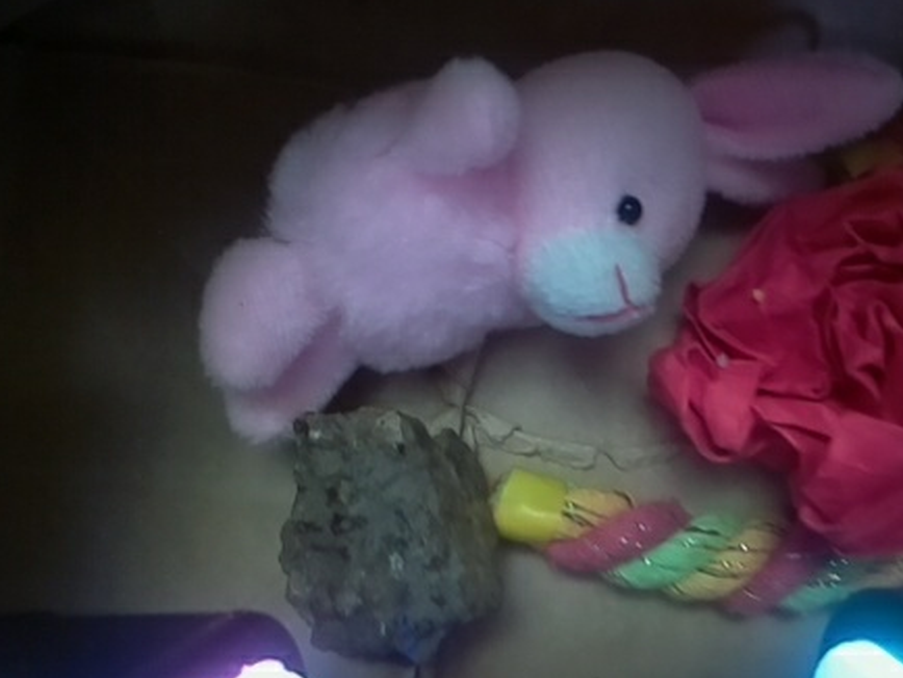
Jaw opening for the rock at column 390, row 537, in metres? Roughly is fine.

About 0.03 metres.

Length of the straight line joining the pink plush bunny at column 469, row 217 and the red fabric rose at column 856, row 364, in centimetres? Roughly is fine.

About 6 centimetres.

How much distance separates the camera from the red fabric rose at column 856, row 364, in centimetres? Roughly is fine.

About 10 centimetres.

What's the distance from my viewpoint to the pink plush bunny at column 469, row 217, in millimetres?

About 89 millimetres.

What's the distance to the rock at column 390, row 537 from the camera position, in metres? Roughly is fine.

About 0.10 metres.

